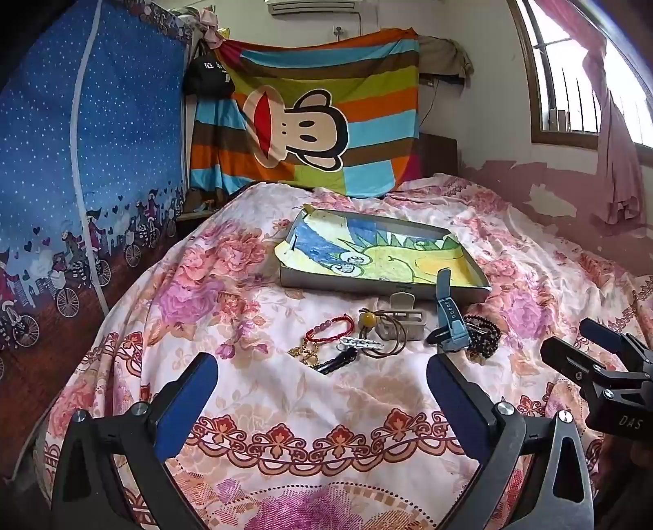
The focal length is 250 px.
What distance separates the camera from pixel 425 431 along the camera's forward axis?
0.14 metres

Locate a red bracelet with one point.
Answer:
(330, 328)

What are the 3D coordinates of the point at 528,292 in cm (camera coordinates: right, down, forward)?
(39.7, 1.6, 36.4)

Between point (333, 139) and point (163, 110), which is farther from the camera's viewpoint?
point (333, 139)

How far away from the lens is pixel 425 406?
0.531 ft

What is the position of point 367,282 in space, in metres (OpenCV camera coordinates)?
(0.063, -0.003, 0.353)

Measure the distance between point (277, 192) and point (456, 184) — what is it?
1.25 metres

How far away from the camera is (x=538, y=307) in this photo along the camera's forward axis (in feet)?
1.08

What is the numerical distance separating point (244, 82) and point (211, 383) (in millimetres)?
1825

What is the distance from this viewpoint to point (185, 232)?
1190 millimetres

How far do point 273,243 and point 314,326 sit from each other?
23.3cm

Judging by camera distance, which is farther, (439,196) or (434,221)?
(439,196)

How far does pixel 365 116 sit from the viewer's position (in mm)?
1398

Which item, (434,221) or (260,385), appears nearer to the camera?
(260,385)

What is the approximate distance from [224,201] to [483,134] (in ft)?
6.13

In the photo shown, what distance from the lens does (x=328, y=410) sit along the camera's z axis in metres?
0.20

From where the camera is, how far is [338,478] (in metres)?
0.13

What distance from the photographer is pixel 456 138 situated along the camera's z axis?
1.63 m
